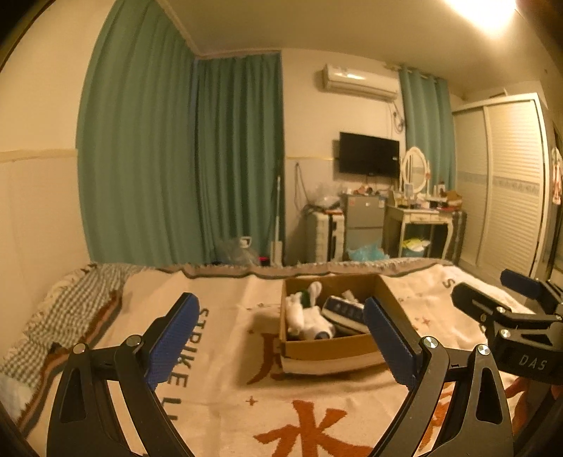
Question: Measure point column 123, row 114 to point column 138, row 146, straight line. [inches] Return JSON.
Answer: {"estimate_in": 9.8}

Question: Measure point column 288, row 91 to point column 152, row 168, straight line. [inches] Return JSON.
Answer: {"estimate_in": 60.9}

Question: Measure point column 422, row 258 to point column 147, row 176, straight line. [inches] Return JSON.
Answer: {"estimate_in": 60.7}

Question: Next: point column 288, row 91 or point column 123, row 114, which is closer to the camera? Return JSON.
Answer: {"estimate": "point column 123, row 114"}

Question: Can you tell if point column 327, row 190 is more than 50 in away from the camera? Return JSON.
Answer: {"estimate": true}

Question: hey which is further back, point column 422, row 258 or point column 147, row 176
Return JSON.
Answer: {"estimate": "point column 147, row 176"}

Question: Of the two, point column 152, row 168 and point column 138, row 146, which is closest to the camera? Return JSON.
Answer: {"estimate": "point column 138, row 146"}

